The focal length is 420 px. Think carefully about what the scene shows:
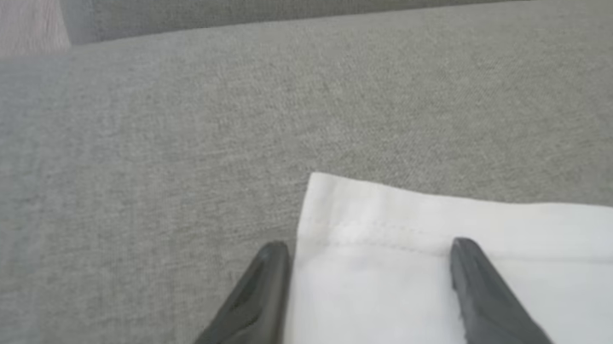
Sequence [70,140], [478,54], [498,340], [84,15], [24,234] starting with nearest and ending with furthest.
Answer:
1. [498,340]
2. [24,234]
3. [70,140]
4. [478,54]
5. [84,15]

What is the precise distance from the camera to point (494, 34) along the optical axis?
16.7cm

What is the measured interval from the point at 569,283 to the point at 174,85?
0.429 feet

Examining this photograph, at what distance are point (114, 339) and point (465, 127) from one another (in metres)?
0.110

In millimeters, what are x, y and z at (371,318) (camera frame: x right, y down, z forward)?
(14, 32, 88)

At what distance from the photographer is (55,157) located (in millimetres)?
126

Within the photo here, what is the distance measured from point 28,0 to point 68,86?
0.798 metres

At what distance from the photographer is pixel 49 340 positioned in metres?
0.093

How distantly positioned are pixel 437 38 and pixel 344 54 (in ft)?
0.132

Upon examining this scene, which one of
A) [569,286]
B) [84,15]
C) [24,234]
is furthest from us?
[84,15]

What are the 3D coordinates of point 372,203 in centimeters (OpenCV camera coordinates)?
(1.7, 0.8, 10.8)

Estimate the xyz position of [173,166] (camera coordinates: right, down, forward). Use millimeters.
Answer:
(-36, -1, 121)

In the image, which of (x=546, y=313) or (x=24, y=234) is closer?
(x=546, y=313)

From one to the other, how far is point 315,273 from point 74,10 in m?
0.303

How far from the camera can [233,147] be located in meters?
0.125

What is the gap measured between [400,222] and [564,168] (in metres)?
0.055

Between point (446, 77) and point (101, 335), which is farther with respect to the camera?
point (446, 77)

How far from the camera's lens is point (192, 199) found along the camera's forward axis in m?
0.113

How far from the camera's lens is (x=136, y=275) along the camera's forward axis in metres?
0.101

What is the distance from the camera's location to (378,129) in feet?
0.417

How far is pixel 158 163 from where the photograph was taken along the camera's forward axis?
12.2 centimetres

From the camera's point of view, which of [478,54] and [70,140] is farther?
[478,54]

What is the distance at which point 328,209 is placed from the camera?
0.108 metres
